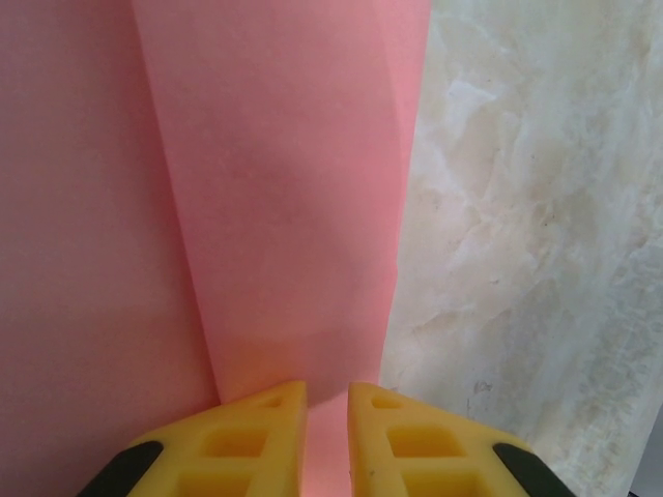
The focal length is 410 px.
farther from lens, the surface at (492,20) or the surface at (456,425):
The surface at (492,20)
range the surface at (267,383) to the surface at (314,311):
0.02 meters
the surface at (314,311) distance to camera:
0.09 meters
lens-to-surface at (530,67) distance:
0.12 meters
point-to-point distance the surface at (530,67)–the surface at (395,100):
0.06 meters
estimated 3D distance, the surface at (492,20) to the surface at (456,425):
0.10 meters
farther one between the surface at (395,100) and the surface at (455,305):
The surface at (455,305)
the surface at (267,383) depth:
0.09 meters
